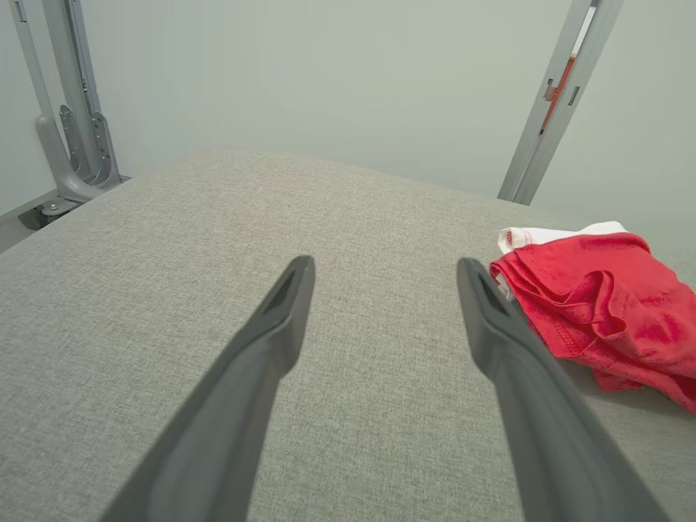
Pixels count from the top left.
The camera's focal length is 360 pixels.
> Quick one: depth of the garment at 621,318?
20.2cm
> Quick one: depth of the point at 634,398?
22.1cm
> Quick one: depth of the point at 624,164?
66.1cm
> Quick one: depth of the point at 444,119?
70.1cm
